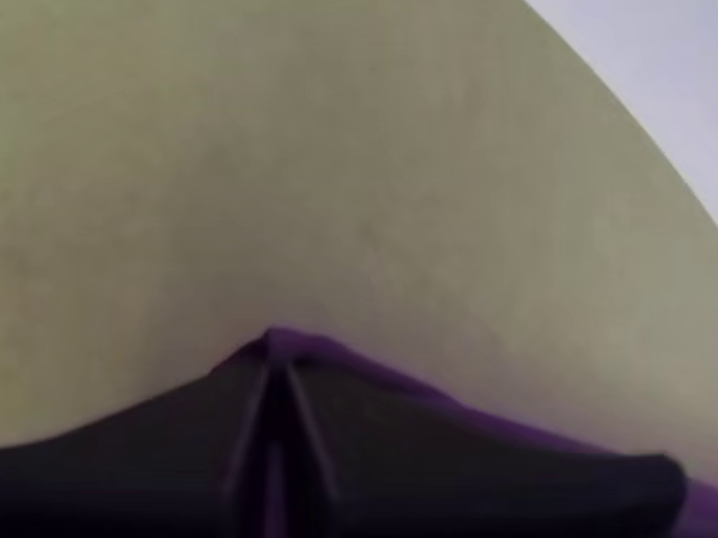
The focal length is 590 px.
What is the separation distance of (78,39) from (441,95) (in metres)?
0.13

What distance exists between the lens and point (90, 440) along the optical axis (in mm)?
54

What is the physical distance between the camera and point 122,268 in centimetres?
15.3

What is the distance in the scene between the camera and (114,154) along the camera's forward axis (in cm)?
15.0

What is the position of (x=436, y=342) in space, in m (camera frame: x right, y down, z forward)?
(0.029, 0.027, 0.215)

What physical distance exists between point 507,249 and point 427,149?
5.6 centimetres

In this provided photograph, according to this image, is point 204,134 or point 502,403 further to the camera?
point 502,403

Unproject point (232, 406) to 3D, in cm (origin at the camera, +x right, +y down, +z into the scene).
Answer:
(-1.6, 1.8, 7.2)

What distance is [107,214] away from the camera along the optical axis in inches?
5.90

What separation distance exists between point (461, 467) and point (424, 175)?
168mm

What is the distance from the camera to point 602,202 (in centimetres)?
27.8

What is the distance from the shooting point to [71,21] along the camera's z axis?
141 millimetres

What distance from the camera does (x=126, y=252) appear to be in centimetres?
15.3

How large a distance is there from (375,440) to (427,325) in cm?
15.4

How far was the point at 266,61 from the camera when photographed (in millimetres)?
176

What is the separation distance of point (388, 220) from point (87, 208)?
10.1cm

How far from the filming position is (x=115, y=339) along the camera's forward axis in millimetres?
151

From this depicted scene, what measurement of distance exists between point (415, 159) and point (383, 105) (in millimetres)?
23

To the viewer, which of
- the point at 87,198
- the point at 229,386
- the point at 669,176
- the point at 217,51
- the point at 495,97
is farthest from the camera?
the point at 669,176

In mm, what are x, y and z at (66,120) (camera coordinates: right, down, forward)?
(-80, -40, 143)

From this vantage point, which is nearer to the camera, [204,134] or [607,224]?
[204,134]

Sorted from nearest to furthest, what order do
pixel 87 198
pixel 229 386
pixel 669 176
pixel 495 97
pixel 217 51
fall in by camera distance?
pixel 229 386, pixel 87 198, pixel 217 51, pixel 495 97, pixel 669 176
